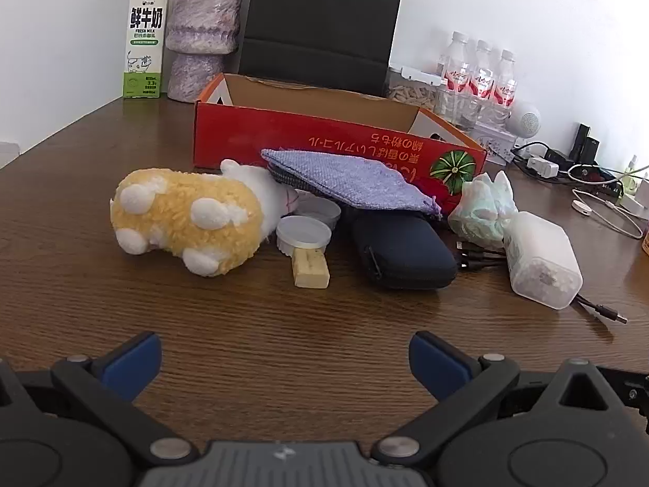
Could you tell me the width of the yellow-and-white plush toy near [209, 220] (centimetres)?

6.3 cm.

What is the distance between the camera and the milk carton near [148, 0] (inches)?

22.5 in.

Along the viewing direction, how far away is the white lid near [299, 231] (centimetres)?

28.4 cm.

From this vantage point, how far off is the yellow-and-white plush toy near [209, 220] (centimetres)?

21.8 cm.

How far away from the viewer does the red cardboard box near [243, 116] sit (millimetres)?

335 mm.

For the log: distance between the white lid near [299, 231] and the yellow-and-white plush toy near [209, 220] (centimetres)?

8.5 cm.

